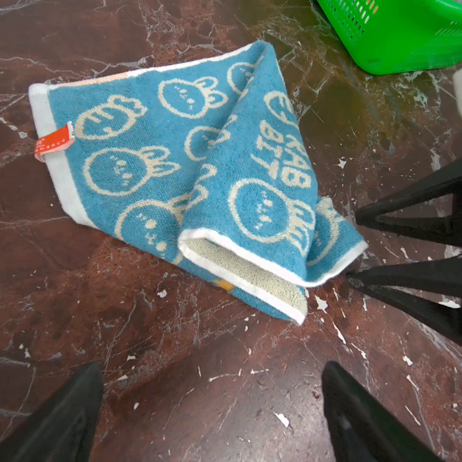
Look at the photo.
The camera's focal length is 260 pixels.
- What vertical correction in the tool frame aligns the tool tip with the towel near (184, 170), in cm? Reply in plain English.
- Aligning the fingers with the towel, as seen in the wrist camera, takes a vertical move of 3.3 cm up.
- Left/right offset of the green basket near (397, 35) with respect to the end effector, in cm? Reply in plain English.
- The lateral offset of the green basket from the gripper fingertips is 20.5 cm right.
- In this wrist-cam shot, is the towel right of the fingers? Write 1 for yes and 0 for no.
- 0
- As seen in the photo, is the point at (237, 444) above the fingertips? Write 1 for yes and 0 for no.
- 0.
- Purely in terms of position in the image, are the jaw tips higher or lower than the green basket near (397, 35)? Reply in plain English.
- The jaw tips are lower in the image.
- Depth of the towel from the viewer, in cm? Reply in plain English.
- The towel appears at a camera distance of 21.1 cm.
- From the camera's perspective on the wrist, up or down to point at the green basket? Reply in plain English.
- To face the green basket head-on, the arm should shift in its camera frame up.
